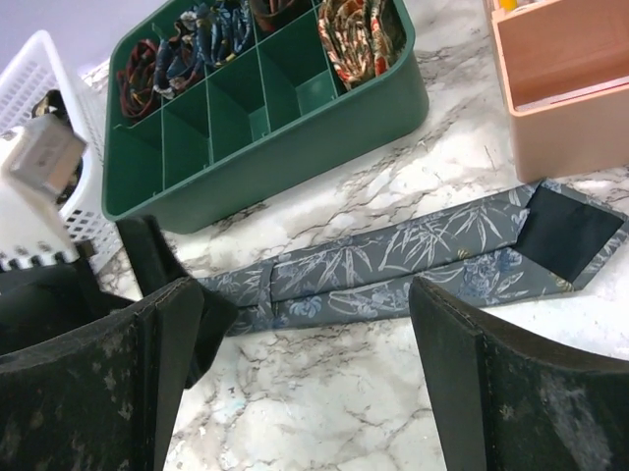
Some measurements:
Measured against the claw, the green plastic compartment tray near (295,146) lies left.
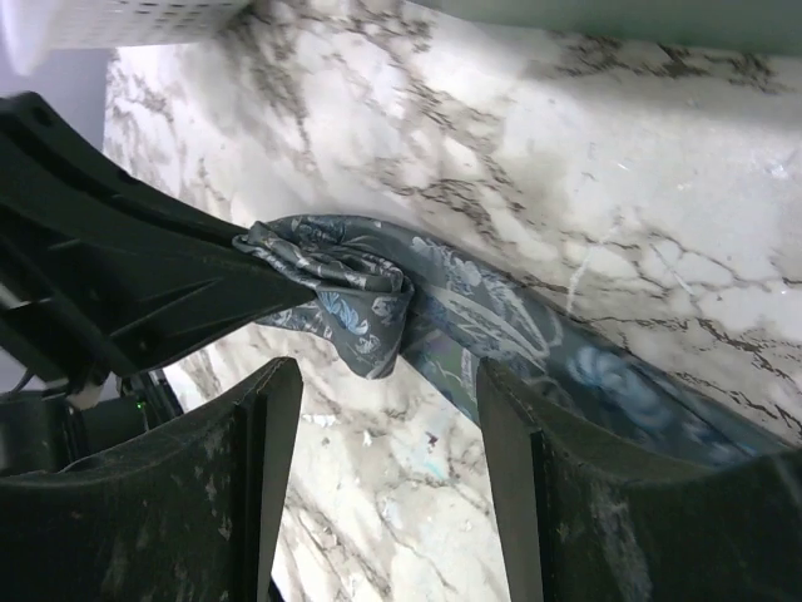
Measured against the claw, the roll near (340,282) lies left.
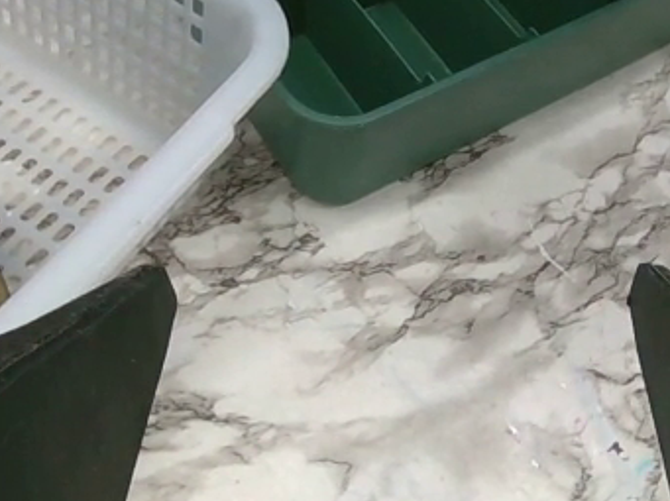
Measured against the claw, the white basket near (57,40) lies left.
